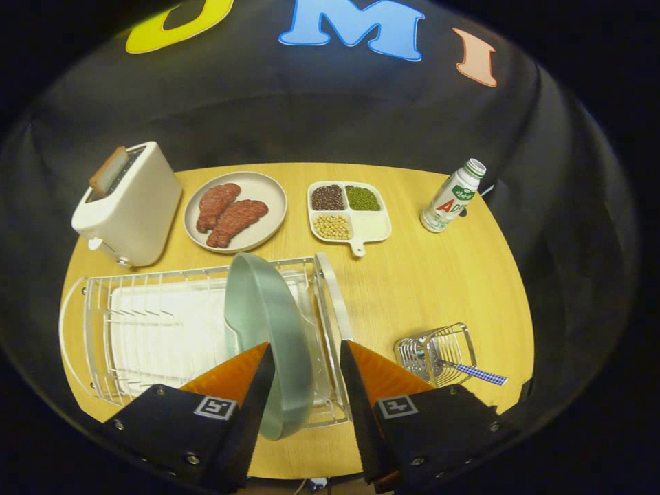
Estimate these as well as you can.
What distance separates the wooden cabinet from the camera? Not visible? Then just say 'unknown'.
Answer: unknown
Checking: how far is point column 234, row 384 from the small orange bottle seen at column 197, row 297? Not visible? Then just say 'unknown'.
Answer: unknown
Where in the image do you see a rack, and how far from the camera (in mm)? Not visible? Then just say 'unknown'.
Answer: column 161, row 331, 254 mm
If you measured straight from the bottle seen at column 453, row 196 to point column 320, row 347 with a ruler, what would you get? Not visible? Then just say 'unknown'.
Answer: It comes to 362 mm.
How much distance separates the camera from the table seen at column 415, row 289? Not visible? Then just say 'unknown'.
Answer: Looks like 370 mm.
